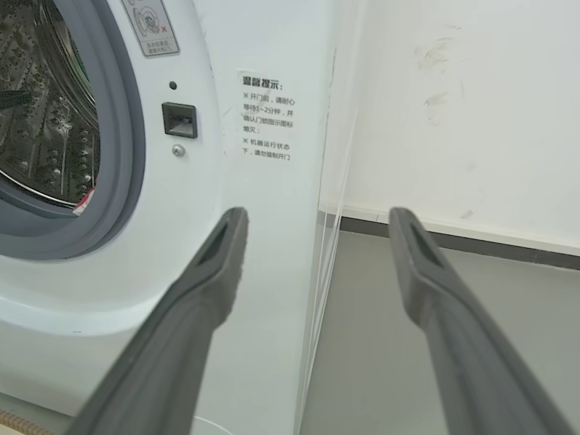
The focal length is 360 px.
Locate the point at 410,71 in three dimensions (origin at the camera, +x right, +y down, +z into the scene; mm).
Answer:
(251, -306, 716)

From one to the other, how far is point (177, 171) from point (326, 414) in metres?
0.470

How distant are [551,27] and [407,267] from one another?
0.780m

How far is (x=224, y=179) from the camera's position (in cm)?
23.0

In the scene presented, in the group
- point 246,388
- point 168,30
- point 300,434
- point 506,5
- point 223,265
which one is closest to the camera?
point 223,265

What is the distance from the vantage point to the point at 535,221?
79.7 cm

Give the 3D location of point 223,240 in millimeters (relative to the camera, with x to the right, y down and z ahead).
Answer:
(-18, 6, 96)

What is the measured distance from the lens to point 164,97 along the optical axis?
23.3 cm

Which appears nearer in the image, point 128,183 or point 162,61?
point 162,61

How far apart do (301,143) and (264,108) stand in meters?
0.029

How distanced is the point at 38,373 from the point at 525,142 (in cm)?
92.4

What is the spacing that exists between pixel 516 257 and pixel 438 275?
944mm

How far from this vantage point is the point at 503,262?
0.860 m

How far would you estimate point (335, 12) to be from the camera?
6.53 inches

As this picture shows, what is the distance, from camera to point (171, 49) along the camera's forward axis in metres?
0.214

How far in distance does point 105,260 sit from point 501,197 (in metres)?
0.804

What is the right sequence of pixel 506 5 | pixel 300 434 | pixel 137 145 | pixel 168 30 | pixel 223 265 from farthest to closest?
pixel 506 5, pixel 300 434, pixel 137 145, pixel 168 30, pixel 223 265

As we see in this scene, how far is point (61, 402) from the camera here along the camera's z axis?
1.624ft

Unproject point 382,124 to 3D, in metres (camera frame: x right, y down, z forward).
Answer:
(0.209, -0.211, 0.789)

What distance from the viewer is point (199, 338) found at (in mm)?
76

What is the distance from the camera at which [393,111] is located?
76.7 centimetres

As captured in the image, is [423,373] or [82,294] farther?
[423,373]

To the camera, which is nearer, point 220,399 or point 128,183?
point 128,183
